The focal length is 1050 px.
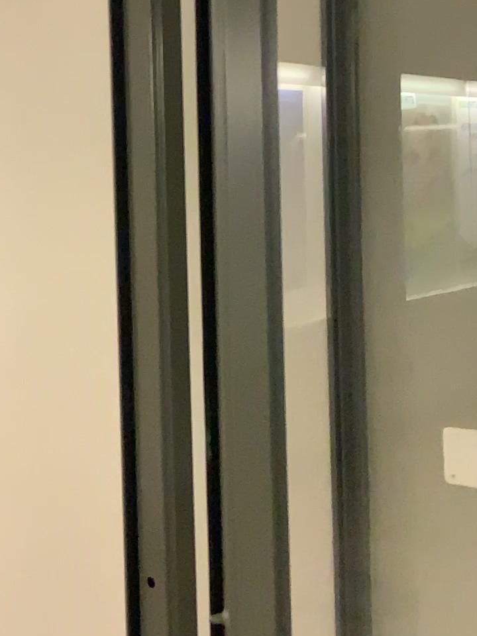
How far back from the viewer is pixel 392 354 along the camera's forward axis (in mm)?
1218

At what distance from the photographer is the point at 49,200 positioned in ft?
8.63

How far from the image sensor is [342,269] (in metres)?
1.18

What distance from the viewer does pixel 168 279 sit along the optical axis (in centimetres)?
122

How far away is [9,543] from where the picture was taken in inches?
113

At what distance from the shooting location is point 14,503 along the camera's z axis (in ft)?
9.31

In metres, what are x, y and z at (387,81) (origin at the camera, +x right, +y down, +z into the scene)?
(0.16, -0.26, 1.15)

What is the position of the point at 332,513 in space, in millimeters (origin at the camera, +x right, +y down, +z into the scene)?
(103, 216, 1216)

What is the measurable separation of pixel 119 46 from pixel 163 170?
0.16m

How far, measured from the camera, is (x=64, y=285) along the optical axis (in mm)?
2643

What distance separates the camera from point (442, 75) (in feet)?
4.96

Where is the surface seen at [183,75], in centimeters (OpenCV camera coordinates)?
(-6, -27, 116)

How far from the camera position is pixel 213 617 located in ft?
3.95
